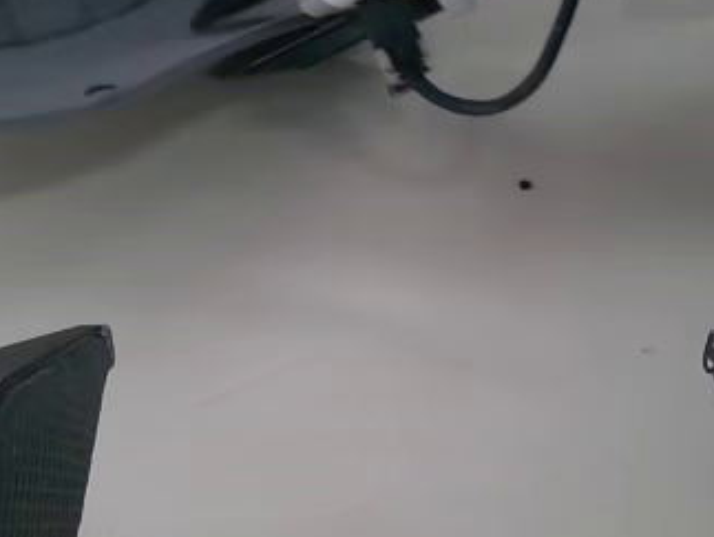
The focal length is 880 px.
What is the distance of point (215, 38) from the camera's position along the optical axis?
341mm

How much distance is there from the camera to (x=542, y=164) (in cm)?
34.3

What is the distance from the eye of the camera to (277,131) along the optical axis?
0.352 metres

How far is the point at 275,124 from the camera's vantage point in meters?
0.355

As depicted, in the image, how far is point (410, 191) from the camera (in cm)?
33.5

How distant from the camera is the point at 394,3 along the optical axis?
28.9 centimetres

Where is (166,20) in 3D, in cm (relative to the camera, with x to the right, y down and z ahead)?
(-8.2, -10.7, 37.6)

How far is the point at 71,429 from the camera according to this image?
86 millimetres

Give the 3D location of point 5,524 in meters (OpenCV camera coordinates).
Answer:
(-0.029, 0.022, 0.071)

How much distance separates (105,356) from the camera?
9.5 cm

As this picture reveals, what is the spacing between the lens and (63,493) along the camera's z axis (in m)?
0.084
